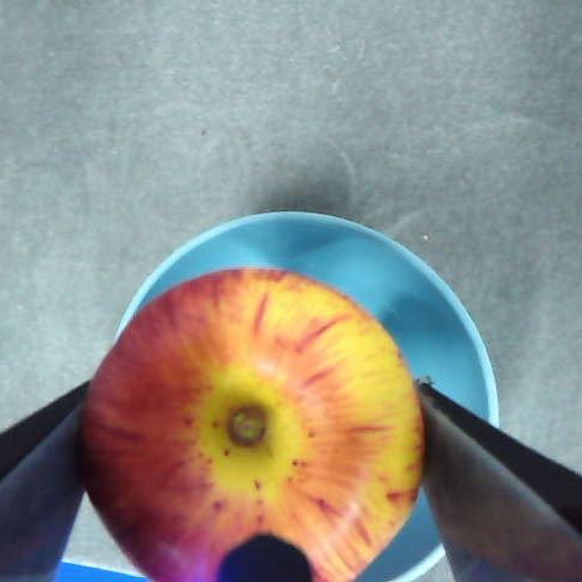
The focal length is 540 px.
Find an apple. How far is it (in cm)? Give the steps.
Pixel: (252, 409)
Edge pixels: (83, 424), (422, 424)
Apparent size = 422 - 83 = 339 px
Actual size: about 6.5 cm
Distance from the camera = focal length * actual size / apparent size = 540 * 6.5 / 339 = 10.4 cm
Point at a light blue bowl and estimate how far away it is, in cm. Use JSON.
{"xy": [330, 249], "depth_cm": 19.1}
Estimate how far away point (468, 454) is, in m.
0.101
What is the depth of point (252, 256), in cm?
19.9
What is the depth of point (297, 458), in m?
0.094
